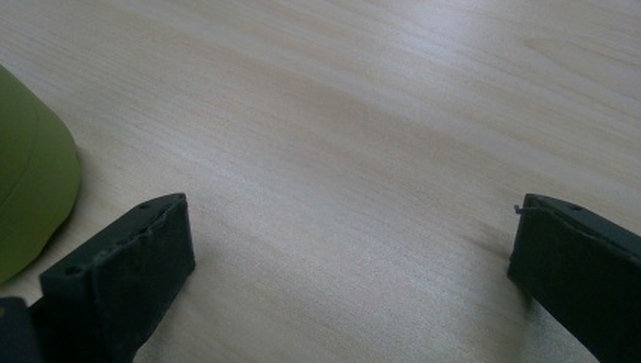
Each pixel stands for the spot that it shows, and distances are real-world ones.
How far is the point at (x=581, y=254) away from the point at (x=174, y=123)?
Around 12cm

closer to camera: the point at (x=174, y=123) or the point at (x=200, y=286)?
The point at (x=200, y=286)

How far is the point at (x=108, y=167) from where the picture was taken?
Around 11cm

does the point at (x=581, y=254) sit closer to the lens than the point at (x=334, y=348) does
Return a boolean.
True

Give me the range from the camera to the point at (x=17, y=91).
Around 9cm

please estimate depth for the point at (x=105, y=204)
Around 11cm

